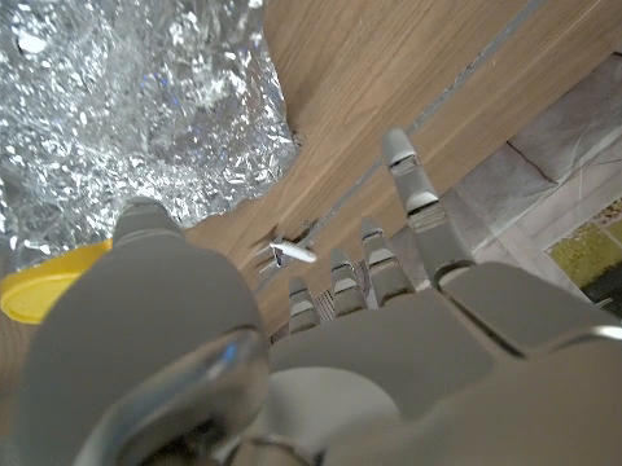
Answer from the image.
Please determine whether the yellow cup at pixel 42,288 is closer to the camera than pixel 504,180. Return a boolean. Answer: True
